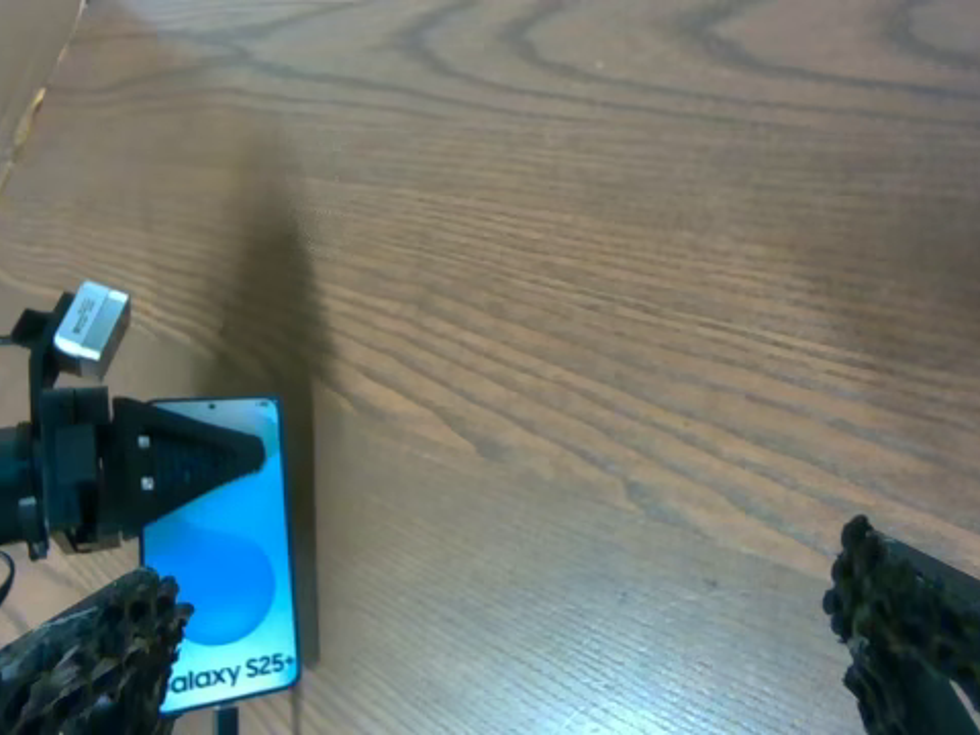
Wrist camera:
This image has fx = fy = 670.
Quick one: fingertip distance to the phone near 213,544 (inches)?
11.5 inches
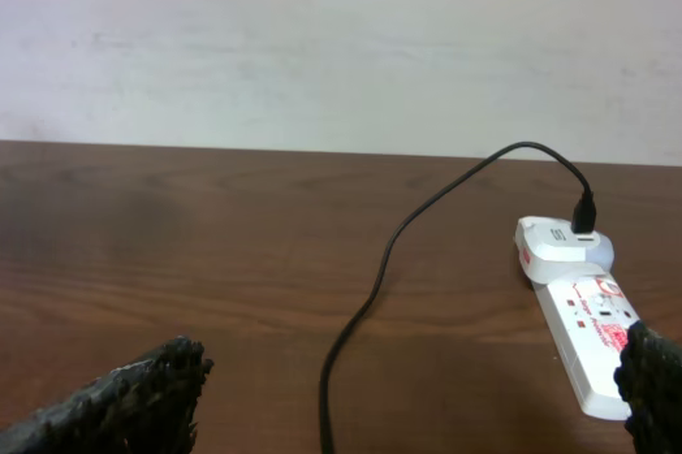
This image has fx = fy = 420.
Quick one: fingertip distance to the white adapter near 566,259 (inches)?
10.5 inches
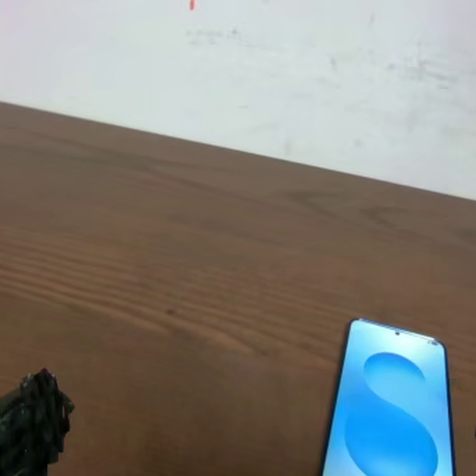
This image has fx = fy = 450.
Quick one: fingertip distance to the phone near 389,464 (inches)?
7.5 inches
